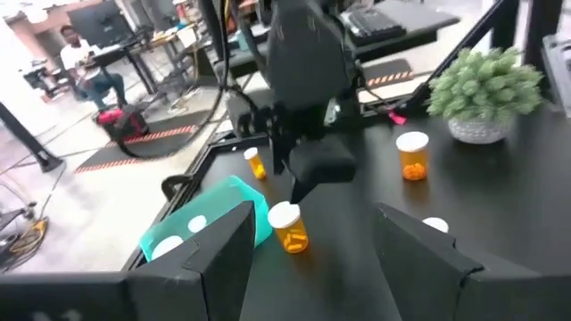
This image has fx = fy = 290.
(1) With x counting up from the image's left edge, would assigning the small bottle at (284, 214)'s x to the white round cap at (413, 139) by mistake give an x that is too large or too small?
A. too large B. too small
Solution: B
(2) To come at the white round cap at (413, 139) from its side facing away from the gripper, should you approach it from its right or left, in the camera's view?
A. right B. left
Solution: A
